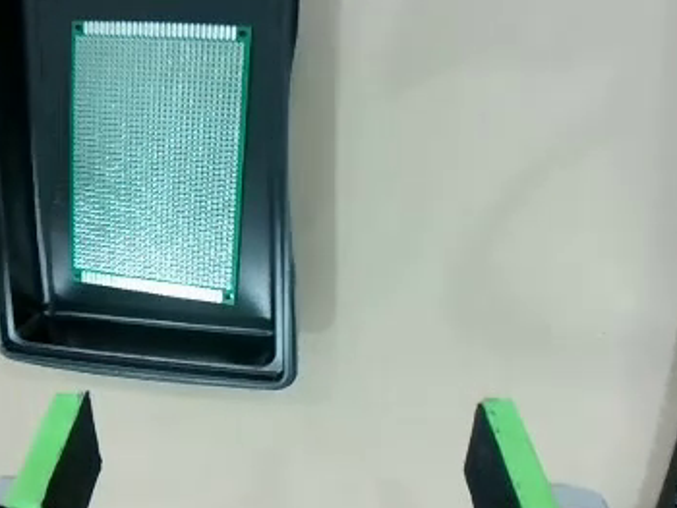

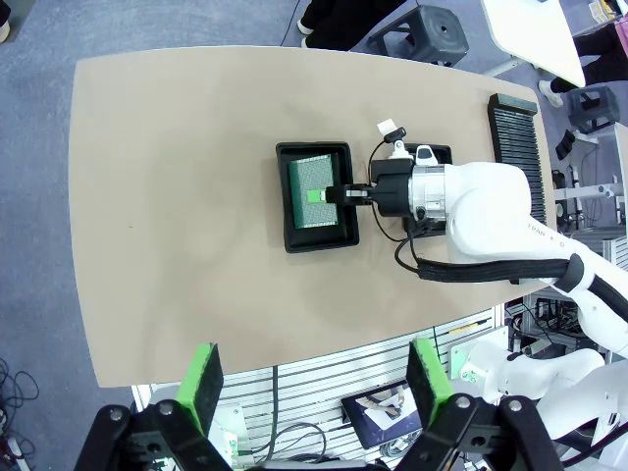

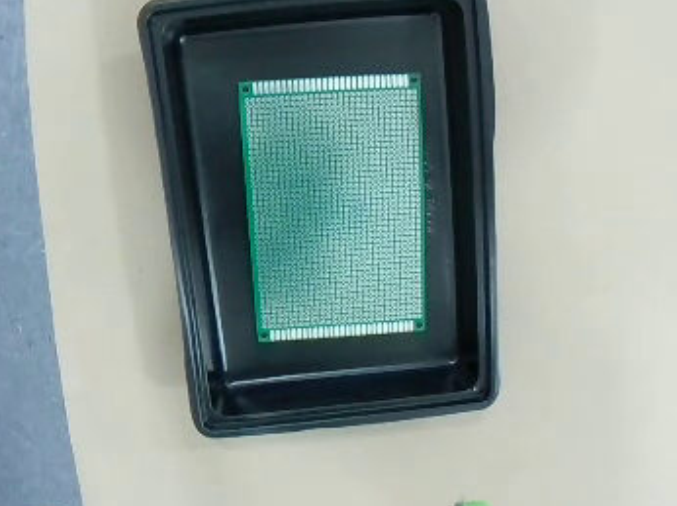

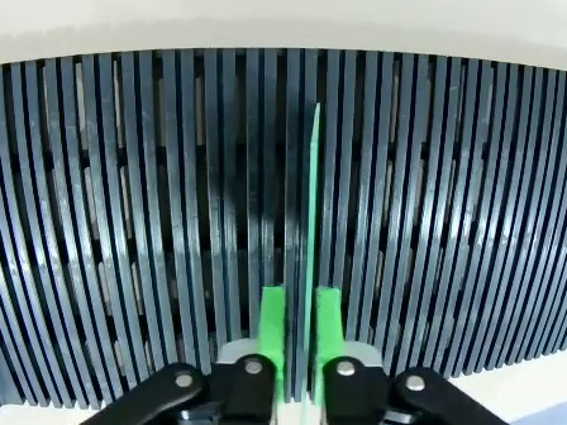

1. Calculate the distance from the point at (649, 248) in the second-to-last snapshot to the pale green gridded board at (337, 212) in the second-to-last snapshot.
Approx. 16.1cm
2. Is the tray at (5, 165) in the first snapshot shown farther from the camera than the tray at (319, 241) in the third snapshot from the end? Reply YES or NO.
NO
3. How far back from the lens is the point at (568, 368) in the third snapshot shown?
Approx. 34.9cm
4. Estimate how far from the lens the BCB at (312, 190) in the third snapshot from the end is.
Approx. 59.1cm
